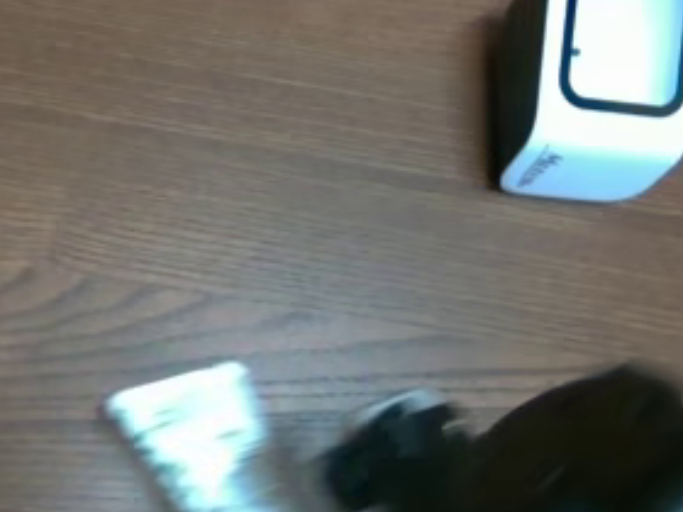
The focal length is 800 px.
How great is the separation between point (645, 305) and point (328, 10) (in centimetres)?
25.4

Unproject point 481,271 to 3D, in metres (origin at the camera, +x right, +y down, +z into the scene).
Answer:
(0.076, 0.010, 0.465)

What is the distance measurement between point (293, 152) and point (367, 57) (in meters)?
0.080

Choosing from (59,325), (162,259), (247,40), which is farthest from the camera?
(247,40)

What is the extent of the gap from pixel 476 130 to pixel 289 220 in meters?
0.132

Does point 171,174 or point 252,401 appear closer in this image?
point 252,401

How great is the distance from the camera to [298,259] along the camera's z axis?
0.434 metres

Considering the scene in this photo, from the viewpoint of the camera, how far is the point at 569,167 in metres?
0.459

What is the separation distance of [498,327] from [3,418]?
269 millimetres

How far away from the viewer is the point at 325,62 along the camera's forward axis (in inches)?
18.91

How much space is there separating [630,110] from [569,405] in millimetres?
273

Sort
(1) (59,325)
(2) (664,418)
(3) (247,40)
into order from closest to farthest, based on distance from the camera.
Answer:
(2) (664,418), (1) (59,325), (3) (247,40)

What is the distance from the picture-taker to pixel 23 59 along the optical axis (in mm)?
425

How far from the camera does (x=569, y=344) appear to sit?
0.465 metres

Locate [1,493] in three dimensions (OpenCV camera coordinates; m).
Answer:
(-0.161, 0.113, 0.350)

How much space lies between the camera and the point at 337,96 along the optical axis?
475 millimetres

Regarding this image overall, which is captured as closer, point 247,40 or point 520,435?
point 520,435

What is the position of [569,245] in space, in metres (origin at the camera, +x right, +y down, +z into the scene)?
(0.129, -0.005, 0.487)

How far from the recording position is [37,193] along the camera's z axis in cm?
40.3

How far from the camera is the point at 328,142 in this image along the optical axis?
0.463 m

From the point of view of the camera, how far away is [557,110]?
1.426 feet

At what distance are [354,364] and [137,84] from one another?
0.197 m
